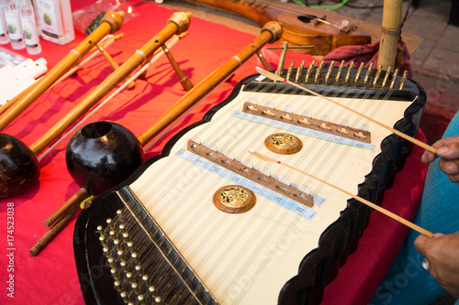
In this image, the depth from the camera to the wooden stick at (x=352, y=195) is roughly 974mm.
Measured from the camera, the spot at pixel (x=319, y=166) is 1108mm away.
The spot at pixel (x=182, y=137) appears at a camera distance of 1181mm.
